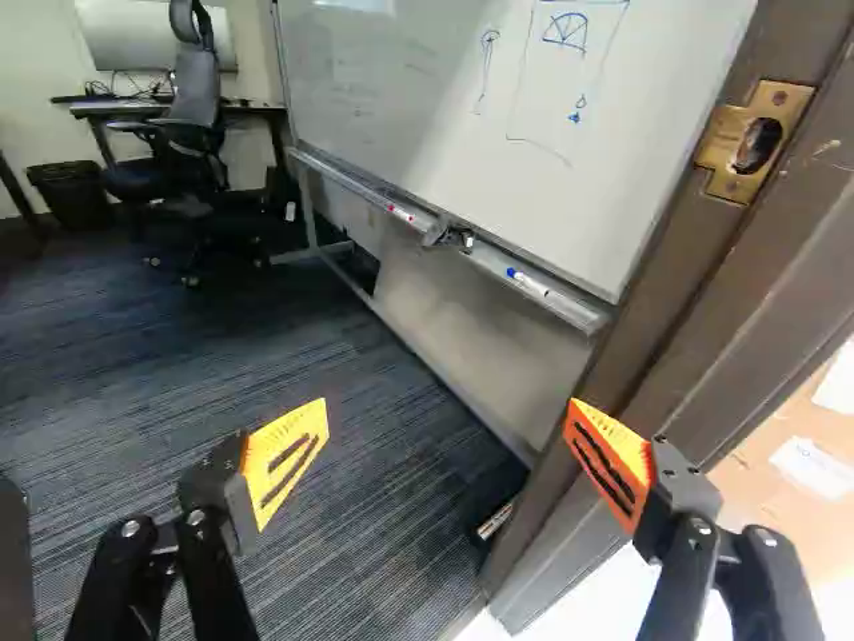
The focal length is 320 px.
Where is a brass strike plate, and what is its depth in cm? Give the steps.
Pixel: (778, 100)
Opposite edges: (713, 115), (780, 151)
Span in the image = sqrt((780 - 713)**2 + (151 - 115)**2) = 76 px
Actual span ~ 4.7 cm
Depth = focal length * actual span / span in the image = 320 * 4.7 / 76 = 19.8 cm
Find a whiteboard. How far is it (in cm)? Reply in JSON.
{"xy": [543, 120], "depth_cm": 60.4}
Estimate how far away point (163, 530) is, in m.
0.104
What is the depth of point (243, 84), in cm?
244.1
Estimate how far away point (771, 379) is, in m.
0.230
